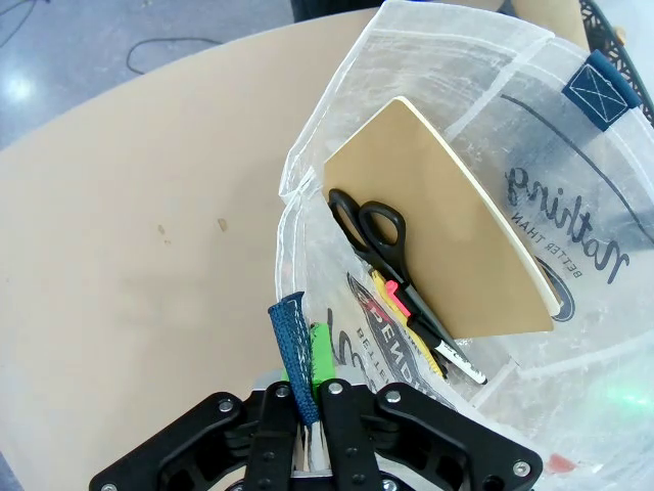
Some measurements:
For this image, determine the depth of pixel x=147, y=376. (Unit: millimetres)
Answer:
306 mm
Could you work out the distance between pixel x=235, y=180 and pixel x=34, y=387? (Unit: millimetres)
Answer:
305 mm
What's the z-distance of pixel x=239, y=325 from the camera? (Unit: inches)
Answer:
12.9 in
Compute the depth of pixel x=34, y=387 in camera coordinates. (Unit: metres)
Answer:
0.276 m
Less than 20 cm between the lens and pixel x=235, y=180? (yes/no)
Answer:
no
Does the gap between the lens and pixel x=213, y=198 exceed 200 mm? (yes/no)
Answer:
yes
